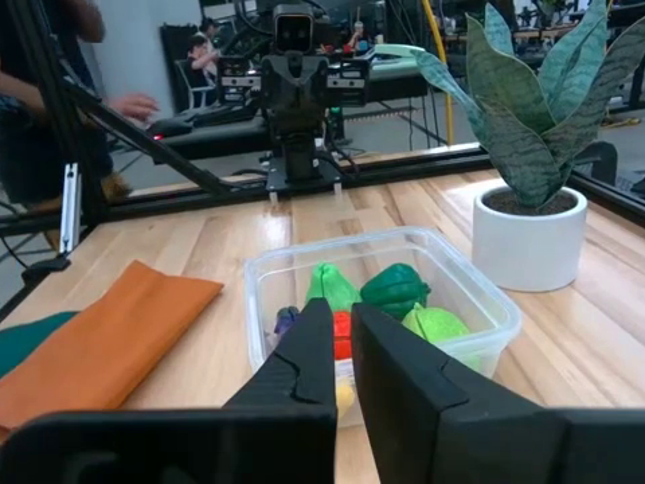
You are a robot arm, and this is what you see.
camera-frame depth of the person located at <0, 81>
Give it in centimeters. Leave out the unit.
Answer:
73.7
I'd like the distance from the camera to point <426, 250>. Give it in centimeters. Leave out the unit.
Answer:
37.4
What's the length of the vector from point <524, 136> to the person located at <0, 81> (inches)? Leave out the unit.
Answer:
33.5
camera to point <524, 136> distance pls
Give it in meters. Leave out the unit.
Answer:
0.353
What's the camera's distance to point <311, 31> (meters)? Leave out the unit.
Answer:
0.522
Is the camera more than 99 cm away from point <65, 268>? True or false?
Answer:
False.
